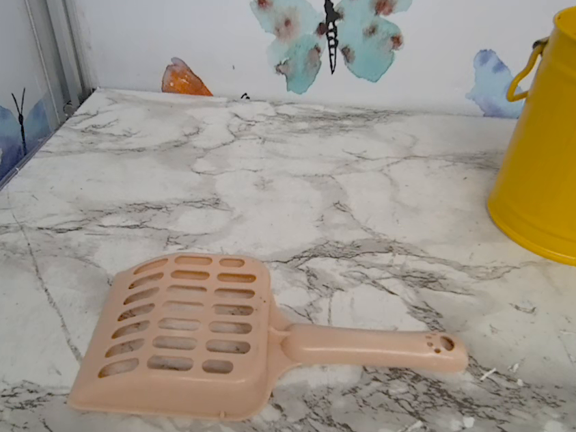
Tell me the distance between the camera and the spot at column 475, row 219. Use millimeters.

327 millimetres

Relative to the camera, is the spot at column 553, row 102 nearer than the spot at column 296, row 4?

yep

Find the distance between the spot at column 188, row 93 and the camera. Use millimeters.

491 millimetres

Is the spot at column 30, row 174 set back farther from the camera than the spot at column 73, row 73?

nope

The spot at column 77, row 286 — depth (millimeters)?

258 millimetres

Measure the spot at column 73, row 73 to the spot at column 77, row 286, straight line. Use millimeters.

295 millimetres

